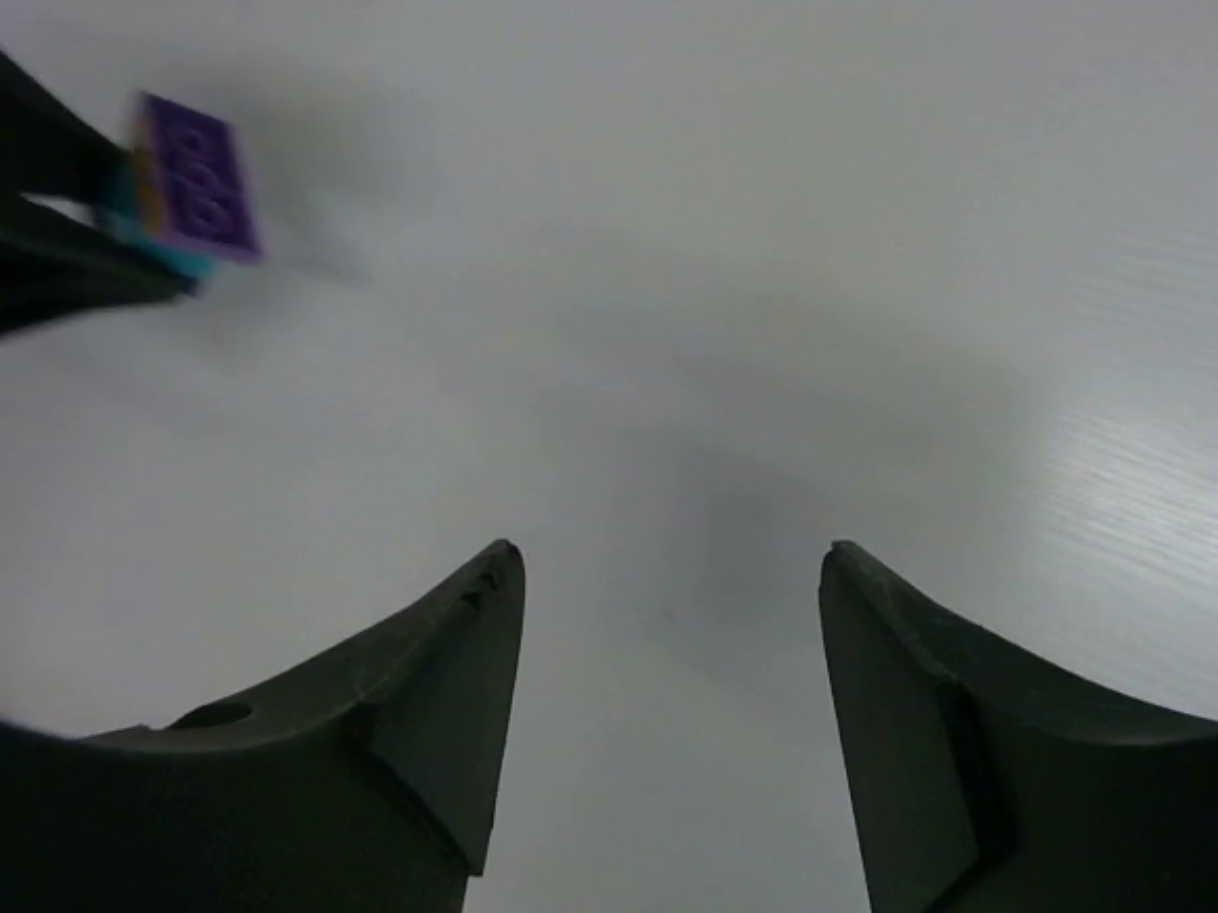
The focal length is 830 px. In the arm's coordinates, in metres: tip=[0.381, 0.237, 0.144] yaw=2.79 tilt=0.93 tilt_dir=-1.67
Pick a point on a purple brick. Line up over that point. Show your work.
Purple brick: at (198, 175)
Where the gripper would land: (816, 518)
Offset right in the image ≈ -0.201 m
Offset up in the image ≈ 0.123 m
Image right, in the arm's axes = (cos(yaw), sin(yaw)) = (cos(2.79), sin(2.79)) = (-0.939, 0.344)
Image up, in the arm's axes = (-sin(yaw), cos(yaw)) = (-0.344, -0.939)
Move = offset right · image right + offset up · image up = -0.201 · (-0.939, 0.344) + 0.123 · (-0.344, -0.939) = (0.146, -0.185) m
Target = tip + move = (0.381, 0.237) + (0.146, -0.185) = (0.527, 0.052) m
Length of the move = √(0.146² + (-0.185)²) = 0.236 m
Lined up before the move (within 0.02 m)? 0.236 ≥ 0.02, so no
